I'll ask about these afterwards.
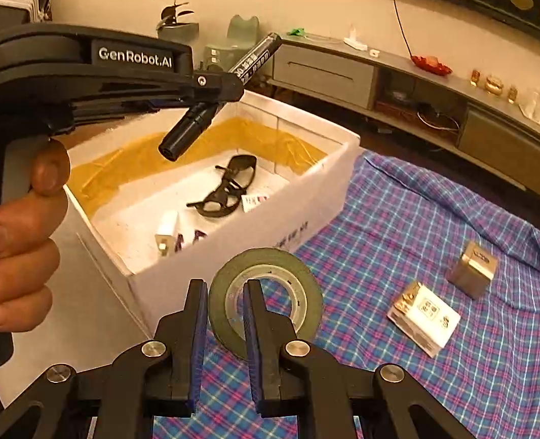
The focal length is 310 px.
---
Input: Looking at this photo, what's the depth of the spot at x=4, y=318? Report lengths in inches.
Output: About 3.5 in from the camera.
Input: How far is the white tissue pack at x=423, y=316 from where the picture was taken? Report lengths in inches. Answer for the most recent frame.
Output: That's 11.4 in.
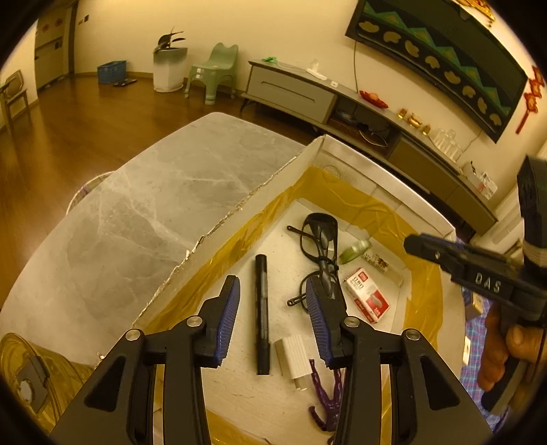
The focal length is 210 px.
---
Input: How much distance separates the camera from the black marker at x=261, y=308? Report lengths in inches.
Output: It's about 8.2 in away.
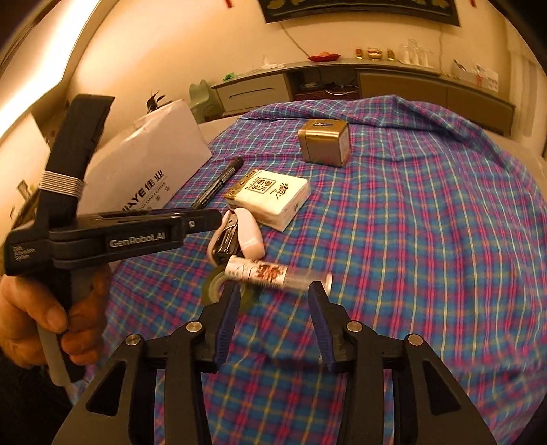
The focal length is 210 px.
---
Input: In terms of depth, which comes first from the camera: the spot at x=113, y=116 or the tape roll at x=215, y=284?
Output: It looks like the tape roll at x=215, y=284 is nearer.
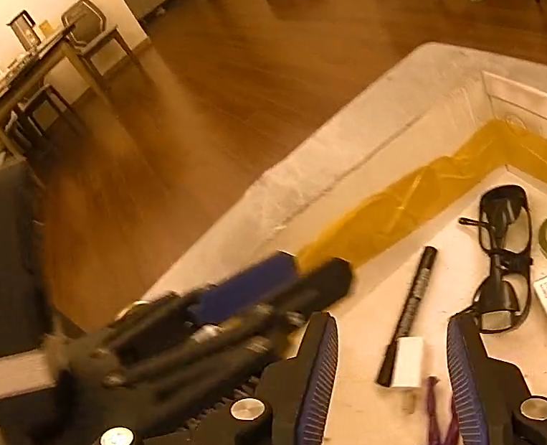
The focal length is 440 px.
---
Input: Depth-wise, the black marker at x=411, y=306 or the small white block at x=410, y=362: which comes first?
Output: The small white block, I think.
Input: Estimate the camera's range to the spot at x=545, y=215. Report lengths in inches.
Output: Approximately 13.4 in.
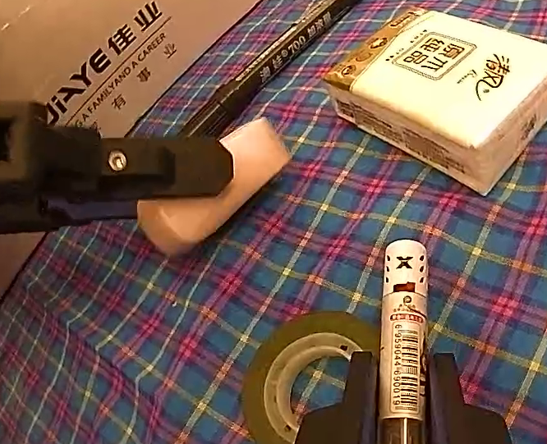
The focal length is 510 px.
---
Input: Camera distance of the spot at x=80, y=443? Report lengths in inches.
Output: Looks like 6.9 in.
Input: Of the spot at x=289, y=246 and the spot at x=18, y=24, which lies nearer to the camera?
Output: The spot at x=289, y=246 is in front.
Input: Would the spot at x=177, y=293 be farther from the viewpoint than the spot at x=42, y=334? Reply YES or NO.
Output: NO
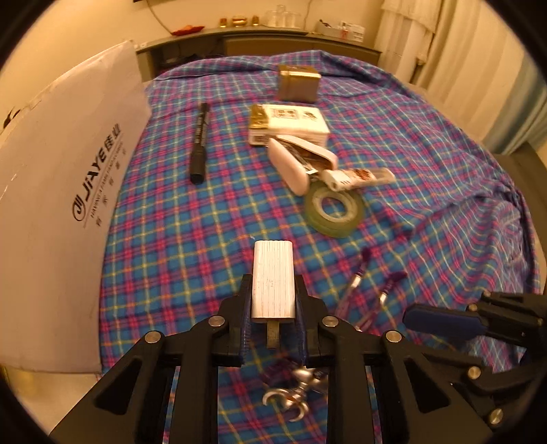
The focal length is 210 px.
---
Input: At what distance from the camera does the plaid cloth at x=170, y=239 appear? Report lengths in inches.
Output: The depth is 5.6 in.
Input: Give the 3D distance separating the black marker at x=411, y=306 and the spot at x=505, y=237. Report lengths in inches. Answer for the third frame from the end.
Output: It comes to 3.9 in.
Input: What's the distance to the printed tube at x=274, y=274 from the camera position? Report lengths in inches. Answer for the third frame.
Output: Somewhere near 6.0 in.
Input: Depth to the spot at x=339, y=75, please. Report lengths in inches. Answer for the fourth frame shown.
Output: It's roughly 67.3 in from the lens.
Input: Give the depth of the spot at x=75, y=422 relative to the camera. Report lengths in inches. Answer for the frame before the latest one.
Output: It's roughly 7.2 in from the lens.
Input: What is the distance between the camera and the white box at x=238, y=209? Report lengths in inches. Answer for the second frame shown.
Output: Depth: 5.2 in.
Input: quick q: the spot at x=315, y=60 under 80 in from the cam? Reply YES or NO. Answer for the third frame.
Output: YES
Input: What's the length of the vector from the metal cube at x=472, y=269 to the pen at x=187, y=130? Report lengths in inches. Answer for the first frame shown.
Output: Estimated: 14.0 in.
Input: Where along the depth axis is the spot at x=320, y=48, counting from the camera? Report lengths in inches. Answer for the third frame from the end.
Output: Close to 78.3 in.
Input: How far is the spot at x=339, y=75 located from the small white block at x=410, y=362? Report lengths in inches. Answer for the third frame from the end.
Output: Estimated: 62.0 in.
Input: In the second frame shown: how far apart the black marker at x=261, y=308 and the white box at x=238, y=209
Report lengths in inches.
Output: Around 4.9 in.
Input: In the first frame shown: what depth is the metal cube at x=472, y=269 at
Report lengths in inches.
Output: It's about 12.7 in away.
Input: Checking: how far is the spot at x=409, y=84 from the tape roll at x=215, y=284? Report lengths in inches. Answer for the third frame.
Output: roughly 54.8 in
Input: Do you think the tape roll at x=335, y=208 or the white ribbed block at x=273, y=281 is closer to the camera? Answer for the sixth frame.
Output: The white ribbed block is closer.
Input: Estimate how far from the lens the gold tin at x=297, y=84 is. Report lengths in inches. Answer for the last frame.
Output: Estimated at 8.9 in.
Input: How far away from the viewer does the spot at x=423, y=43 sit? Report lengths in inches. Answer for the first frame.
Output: It's about 54.1 in away.
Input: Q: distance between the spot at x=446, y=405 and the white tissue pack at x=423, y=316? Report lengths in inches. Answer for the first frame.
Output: Approximately 4.0 in.
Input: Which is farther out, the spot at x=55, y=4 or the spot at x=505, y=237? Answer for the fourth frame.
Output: The spot at x=55, y=4 is farther.
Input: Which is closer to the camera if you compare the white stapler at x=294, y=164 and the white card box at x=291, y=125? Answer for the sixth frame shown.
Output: Closer: the white stapler
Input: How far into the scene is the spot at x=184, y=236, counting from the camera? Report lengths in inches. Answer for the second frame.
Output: Its depth is about 9.8 in.
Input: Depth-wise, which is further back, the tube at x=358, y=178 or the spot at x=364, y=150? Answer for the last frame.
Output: The spot at x=364, y=150, it's more distant.
